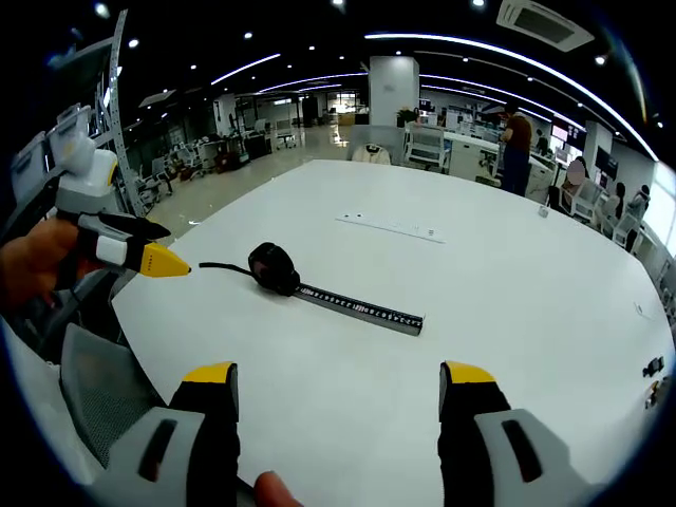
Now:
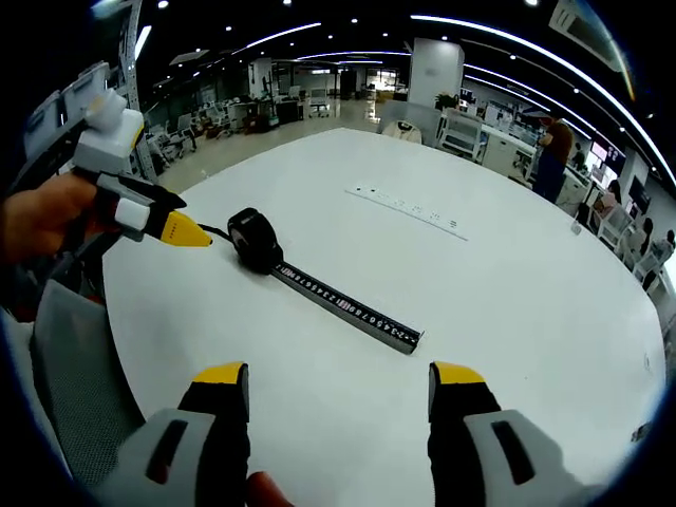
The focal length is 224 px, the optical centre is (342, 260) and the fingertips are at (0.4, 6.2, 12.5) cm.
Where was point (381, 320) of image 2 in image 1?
[391, 314]
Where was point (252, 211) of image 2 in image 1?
[270, 245]
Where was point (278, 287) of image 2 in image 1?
[299, 305]
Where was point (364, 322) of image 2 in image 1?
[378, 318]
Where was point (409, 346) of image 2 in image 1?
[416, 329]
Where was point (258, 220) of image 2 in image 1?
[277, 252]
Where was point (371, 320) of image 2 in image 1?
[383, 315]
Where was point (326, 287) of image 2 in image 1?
[342, 297]
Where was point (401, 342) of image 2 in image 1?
[409, 327]
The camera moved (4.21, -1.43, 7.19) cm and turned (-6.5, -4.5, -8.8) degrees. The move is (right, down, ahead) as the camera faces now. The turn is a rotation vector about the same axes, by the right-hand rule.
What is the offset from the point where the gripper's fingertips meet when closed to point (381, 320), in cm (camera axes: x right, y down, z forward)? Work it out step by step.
Match in image 1: (391, 314)
Lens distortion: small
With the camera's turn undone = (391, 314) rotated by (6.5, 4.5, 8.8) degrees = (401, 297)
Shift in y = 297 - 320 = -23 px
Pixels from centre = 297 - 260 = 37 px
Depth = (focal length · move down - pixels from centre · move ahead) / shift = (224 · (-1.43) - 37 · 7.19) / (-23) = (-320.32 - 266.03) / (-23) = -586.35 / (-23) = 25.5 cm
Right of the camera ≈ 4.7 cm
Down from the camera ≈ 7.1 cm
From the fingertips = (right, down, depth) - fingertips = (4.7, 7.1, 25.5) - (0.4, 6.2, 12.5) = (4.3, 0.9, 13.0) cm
Is that point where the fingertips would close? no
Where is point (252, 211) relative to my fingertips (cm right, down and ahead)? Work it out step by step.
Match in image 1: (270, 245)
Lens distortion: too large to triangulate
Estimated depth ≈ 29.4 cm
Right of the camera ≈ -12.6 cm
Down from the camera ≈ -6.9 cm
From the fingertips = (right, down, depth) - fingertips = (-12.6, -6.9, 29.4) - (0.4, 6.2, 12.5) = (-13.0, -13.1, 16.9) cm
Is that point where the fingertips would close? no
